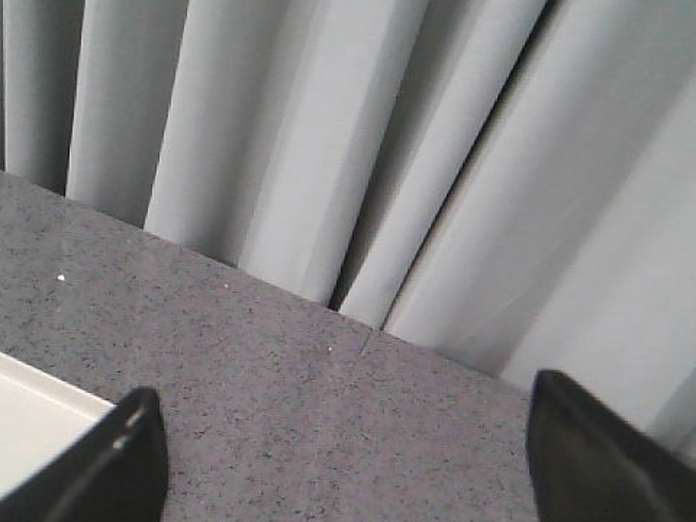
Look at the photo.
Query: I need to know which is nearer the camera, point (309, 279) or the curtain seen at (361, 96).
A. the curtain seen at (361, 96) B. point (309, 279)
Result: A
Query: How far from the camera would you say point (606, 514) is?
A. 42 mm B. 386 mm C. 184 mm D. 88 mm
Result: D
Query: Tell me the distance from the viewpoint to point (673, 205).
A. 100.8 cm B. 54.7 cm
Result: B
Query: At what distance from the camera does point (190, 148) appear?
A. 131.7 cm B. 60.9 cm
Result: B
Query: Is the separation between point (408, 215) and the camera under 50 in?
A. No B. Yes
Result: B
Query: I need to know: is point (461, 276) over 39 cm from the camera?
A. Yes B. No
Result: A
